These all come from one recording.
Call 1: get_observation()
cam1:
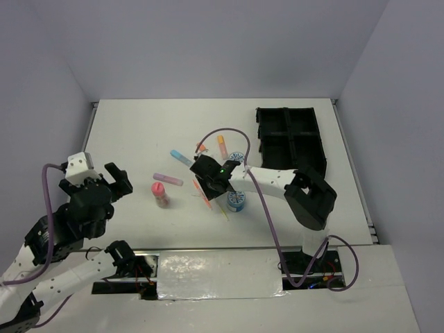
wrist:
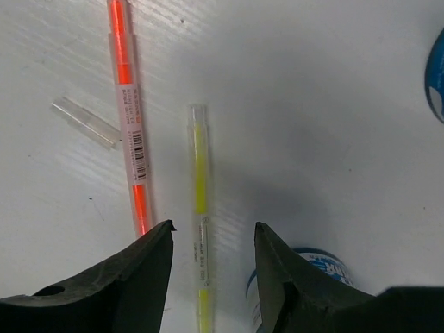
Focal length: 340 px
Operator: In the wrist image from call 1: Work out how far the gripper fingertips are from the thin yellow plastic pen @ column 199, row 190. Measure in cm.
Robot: 3.5 cm
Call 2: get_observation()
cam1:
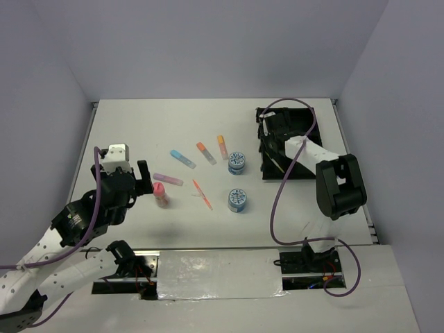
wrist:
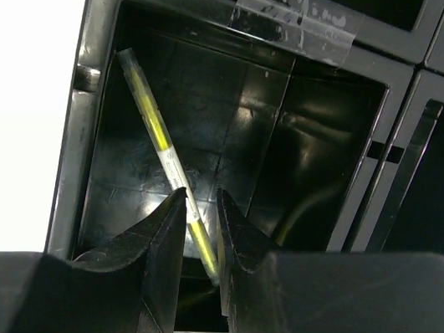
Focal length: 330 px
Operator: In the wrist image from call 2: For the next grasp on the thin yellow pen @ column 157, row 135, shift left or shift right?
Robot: left
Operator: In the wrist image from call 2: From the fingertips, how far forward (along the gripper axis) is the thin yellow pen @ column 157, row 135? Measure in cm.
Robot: 3.8 cm
